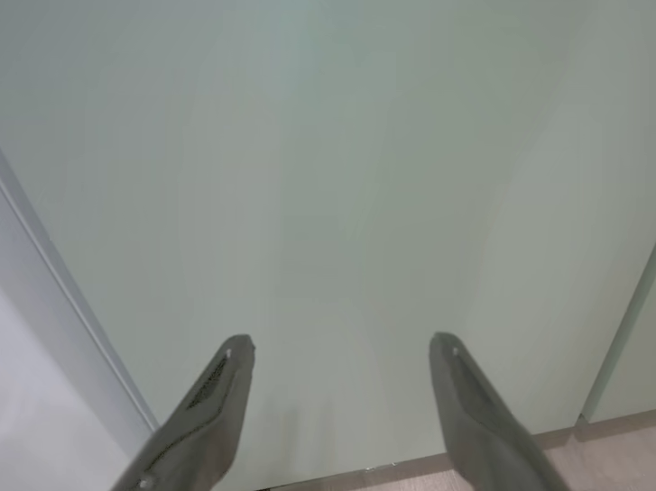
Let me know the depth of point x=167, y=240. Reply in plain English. From where the picture was taken, point x=167, y=240 is about 27.9 cm away.
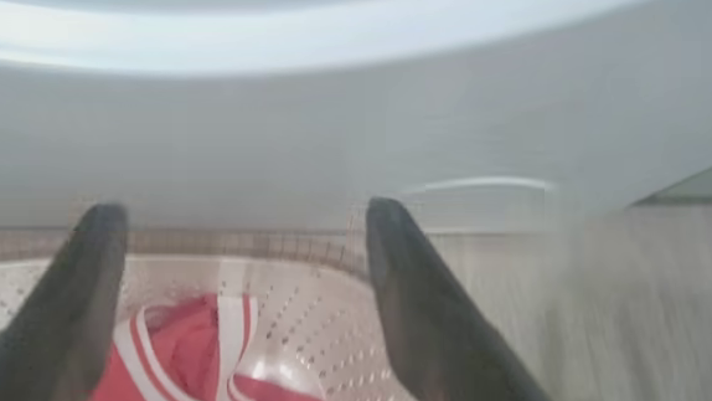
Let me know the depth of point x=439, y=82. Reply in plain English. From where the picture was taken, point x=439, y=82 is about 24.3 cm away.
